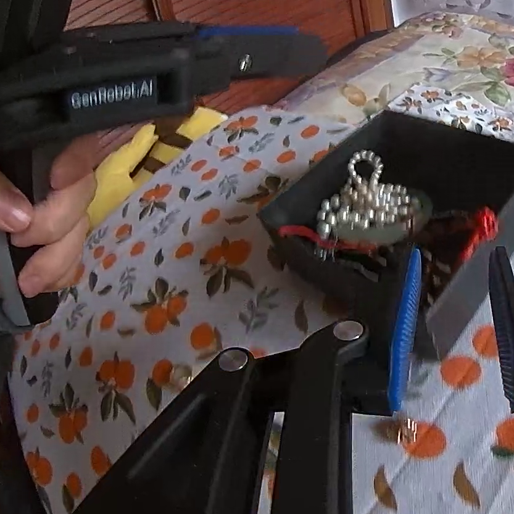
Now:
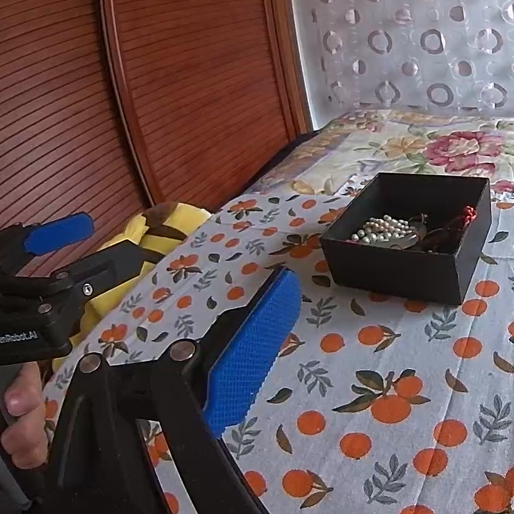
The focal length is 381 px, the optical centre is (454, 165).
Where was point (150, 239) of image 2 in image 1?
[161, 147]
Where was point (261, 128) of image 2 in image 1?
[323, 23]
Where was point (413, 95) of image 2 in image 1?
[504, 3]
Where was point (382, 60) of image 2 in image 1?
out of view
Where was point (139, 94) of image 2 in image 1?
out of view
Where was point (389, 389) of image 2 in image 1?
hidden
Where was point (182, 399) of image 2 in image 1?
on the gripper
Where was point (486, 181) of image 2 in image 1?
out of view
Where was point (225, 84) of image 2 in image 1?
out of view
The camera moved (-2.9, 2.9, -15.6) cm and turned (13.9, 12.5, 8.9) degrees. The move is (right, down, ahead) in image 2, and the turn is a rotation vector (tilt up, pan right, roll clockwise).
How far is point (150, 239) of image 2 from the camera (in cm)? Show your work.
In image 1: (161, 147)
Lens distortion: too large to triangulate
Depth: about 52.5 cm
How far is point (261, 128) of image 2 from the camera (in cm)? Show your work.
In image 1: (323, 23)
Lens distortion: too large to triangulate
Depth: about 125.1 cm
